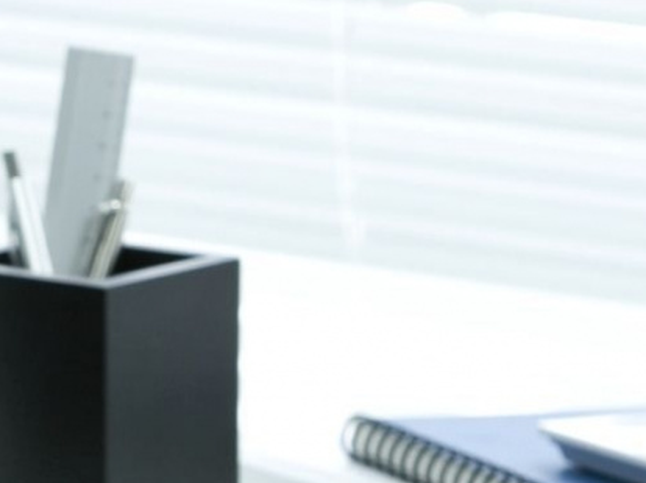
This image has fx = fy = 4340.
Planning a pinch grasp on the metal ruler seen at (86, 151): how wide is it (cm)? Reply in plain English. The true width of the metal ruler seen at (86, 151) is 2cm.
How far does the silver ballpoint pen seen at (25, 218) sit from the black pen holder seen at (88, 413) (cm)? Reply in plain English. Straight-line distance, the black pen holder seen at (88, 413) to the silver ballpoint pen seen at (25, 218): 8cm.
